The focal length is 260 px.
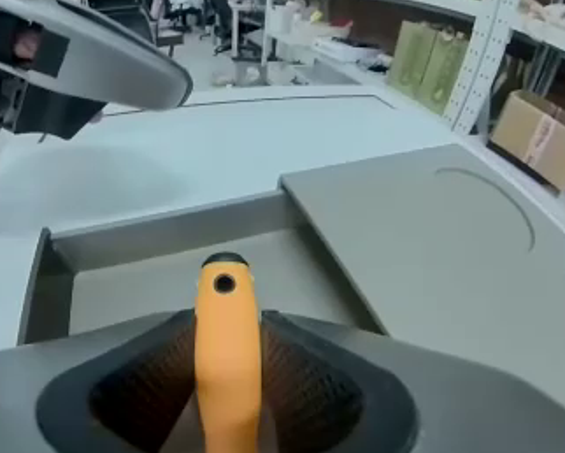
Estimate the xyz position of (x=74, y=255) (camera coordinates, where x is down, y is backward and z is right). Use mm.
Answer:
(20, -121, -114)

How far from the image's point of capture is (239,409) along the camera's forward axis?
0.099m

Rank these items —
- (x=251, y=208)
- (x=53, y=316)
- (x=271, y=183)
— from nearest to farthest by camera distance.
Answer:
(x=53, y=316)
(x=251, y=208)
(x=271, y=183)

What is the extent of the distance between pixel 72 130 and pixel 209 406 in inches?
6.98

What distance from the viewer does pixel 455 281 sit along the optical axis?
0.119m

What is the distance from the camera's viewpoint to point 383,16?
1.503 m

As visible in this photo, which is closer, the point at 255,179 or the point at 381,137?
the point at 255,179

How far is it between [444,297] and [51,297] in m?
0.181

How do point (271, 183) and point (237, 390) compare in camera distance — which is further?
point (271, 183)

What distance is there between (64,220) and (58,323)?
97 millimetres

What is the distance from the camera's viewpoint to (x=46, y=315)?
0.302ft

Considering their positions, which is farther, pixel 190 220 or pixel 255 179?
pixel 255 179

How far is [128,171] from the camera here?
21.0 centimetres

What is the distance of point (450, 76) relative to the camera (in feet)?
2.733

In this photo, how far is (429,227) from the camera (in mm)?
141

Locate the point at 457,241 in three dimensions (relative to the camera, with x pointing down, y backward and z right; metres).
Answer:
(0.010, -0.137, 0.094)

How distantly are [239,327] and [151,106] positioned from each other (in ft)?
0.371

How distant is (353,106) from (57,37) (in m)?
0.386

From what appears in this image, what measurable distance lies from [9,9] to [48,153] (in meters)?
0.219

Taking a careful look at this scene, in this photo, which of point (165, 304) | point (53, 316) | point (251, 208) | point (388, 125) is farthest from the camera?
point (388, 125)

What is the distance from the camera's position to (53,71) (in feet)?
0.243

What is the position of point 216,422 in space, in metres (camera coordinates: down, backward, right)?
(0.080, -0.095, -0.023)

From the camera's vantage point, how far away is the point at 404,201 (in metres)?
0.153
